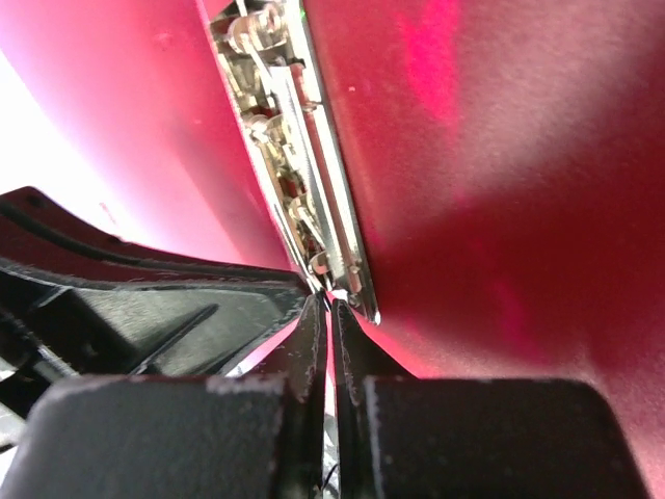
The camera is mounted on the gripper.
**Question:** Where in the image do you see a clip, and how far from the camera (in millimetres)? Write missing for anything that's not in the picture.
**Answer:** <302, 156>, 106 mm

